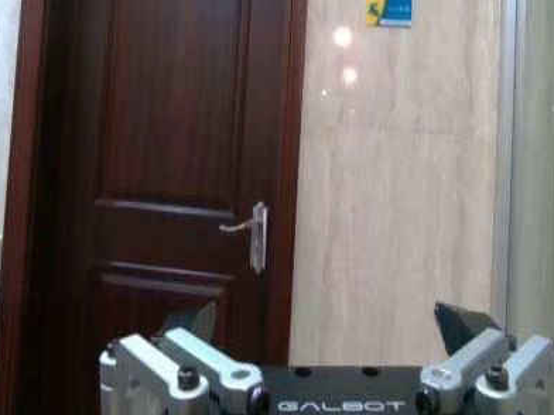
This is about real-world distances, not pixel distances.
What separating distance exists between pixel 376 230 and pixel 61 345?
926 millimetres

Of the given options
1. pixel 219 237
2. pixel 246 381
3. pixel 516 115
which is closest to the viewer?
pixel 246 381

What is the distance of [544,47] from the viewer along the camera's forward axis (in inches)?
41.76

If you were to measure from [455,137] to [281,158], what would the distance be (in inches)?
17.11

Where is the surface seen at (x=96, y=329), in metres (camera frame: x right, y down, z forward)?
(-0.509, 0.256, 1.358)

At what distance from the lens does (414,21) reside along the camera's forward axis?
1.137 metres

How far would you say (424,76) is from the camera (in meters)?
1.131

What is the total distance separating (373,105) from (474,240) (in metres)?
0.350

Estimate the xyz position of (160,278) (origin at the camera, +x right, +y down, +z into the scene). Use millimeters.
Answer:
(-326, 147, 1331)

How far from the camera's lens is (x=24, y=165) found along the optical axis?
128.4cm

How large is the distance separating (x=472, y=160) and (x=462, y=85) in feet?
0.467

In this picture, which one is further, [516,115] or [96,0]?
[96,0]

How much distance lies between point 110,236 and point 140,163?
0.178m

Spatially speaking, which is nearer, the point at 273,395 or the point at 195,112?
the point at 273,395

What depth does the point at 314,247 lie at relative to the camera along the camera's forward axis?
116.9cm

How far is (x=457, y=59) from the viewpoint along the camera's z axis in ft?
3.669

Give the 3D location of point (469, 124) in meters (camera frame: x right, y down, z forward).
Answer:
(0.478, -0.154, 1.111)

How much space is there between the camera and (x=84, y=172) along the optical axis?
1.372 meters

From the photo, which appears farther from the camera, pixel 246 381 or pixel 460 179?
pixel 460 179

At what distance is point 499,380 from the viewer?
13.0cm

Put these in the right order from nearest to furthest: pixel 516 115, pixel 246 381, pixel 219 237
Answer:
pixel 246 381
pixel 516 115
pixel 219 237

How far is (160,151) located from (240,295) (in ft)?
1.265

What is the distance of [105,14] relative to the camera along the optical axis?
137.3cm
